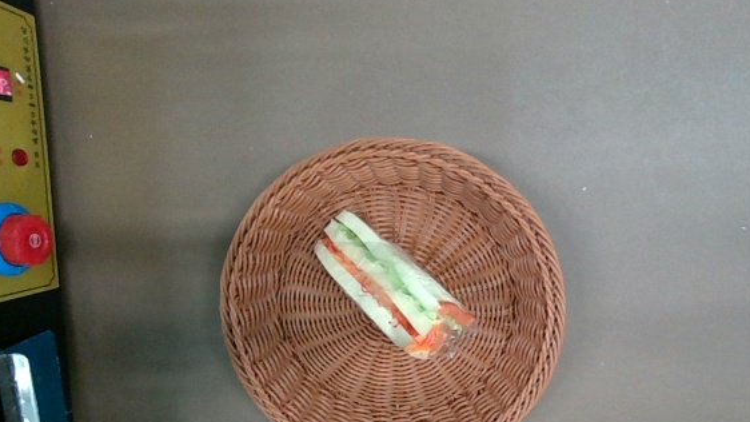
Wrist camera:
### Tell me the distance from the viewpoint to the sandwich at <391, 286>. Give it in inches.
15

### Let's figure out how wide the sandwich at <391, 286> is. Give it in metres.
0.05

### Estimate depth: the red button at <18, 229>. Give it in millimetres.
397

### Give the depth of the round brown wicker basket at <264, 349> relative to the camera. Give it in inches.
18

